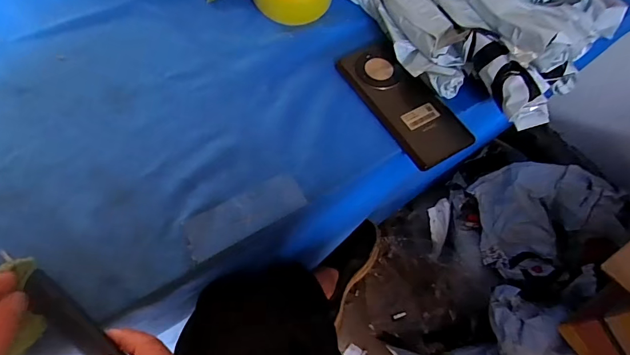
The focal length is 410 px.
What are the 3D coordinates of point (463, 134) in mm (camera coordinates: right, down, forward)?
(159, -46, 437)

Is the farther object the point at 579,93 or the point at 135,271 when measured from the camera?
the point at 579,93

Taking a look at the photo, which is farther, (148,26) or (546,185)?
(546,185)

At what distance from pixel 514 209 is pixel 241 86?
2.206 ft

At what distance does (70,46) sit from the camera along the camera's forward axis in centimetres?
47.3

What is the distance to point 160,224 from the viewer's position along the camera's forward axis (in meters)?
0.37

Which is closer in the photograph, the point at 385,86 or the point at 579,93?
the point at 385,86

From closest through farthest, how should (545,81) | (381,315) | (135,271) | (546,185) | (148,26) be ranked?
1. (135,271)
2. (545,81)
3. (148,26)
4. (546,185)
5. (381,315)

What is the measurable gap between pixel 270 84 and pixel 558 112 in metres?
0.76

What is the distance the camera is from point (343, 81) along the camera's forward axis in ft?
1.51

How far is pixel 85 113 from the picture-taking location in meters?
0.43

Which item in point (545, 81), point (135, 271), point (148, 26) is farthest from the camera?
point (148, 26)

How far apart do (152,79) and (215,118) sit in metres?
0.09

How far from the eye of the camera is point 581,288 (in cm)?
81.4

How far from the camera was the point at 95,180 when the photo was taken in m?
0.39

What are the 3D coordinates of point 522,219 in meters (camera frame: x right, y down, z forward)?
(0.437, 0.088, 0.856)

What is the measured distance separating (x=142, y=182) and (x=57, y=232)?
82mm

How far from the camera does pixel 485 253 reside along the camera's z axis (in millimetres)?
904

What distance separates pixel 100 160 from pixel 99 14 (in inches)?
8.28

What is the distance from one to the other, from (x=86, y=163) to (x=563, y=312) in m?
0.83

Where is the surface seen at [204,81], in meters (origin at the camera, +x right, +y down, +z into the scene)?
(-0.123, -0.107, 0.457)

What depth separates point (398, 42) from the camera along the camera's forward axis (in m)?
0.46

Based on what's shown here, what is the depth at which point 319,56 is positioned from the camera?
472mm
